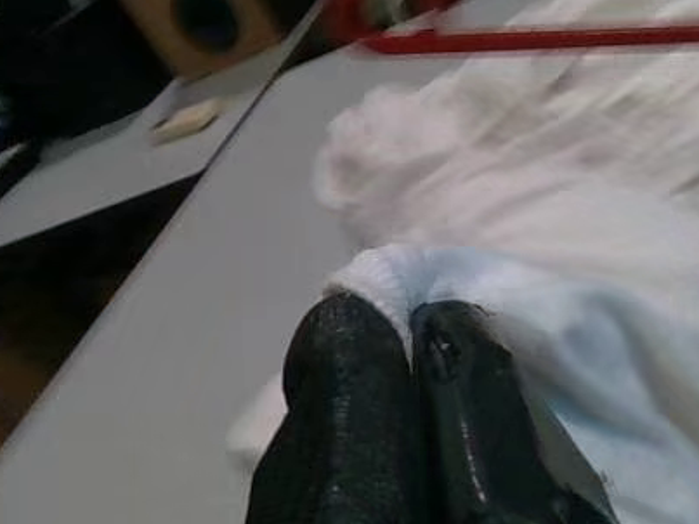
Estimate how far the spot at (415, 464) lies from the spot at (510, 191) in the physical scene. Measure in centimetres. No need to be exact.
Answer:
38 cm.
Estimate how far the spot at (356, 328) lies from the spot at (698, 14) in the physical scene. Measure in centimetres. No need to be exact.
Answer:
49 cm.
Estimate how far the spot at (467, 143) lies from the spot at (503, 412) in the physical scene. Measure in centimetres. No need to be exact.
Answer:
45 cm.
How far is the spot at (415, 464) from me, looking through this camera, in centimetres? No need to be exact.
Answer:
7 cm.
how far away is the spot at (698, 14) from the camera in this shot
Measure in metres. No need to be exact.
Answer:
0.48 m.
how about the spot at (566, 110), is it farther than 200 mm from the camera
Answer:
Yep.
